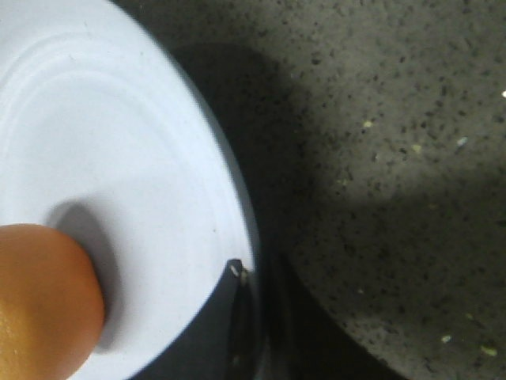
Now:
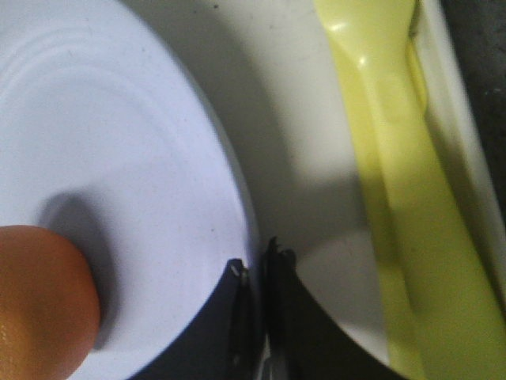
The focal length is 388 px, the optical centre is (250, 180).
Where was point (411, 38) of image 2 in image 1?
out of view
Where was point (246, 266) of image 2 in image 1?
on the gripper
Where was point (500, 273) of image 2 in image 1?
out of view
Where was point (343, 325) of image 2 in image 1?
out of view
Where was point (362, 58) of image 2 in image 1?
out of view
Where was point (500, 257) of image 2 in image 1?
out of view
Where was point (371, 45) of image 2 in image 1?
out of view
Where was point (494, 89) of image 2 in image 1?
out of view
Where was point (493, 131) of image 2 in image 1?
out of view
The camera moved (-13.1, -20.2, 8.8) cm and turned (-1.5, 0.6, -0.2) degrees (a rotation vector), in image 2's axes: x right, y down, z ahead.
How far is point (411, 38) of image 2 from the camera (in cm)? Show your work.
Same point in image 1: out of view, so can't triangulate
Estimated depth ≈ 10.4 cm
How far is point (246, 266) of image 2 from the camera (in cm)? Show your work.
Same point in image 1: it moves with the camera, so can't triangulate
Estimated depth ≈ 10.8 cm
